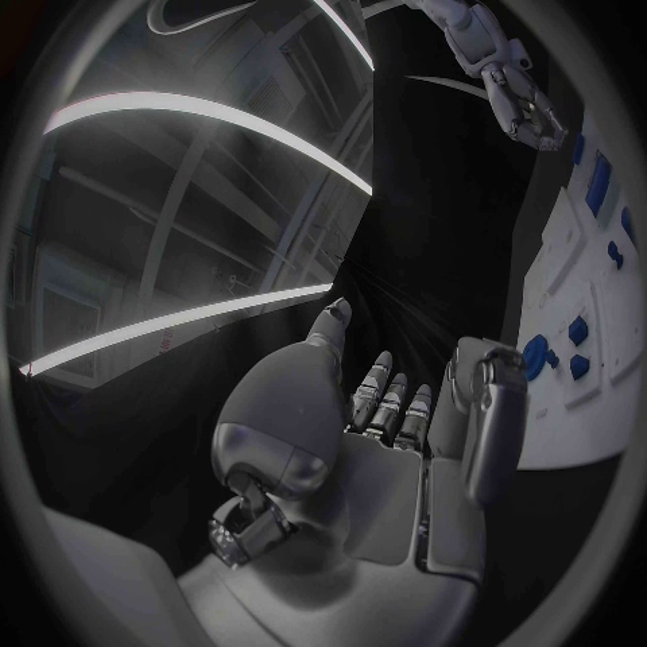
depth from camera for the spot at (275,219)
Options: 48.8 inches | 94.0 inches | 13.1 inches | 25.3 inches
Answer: 94.0 inches
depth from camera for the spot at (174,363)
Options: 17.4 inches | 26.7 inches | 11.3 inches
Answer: 26.7 inches
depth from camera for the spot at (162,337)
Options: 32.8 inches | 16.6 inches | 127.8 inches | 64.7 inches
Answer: 64.7 inches
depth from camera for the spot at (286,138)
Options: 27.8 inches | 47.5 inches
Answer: 47.5 inches
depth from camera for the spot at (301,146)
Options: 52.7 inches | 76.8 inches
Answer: 52.7 inches
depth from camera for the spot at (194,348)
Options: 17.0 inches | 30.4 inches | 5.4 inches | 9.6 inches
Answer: 30.4 inches
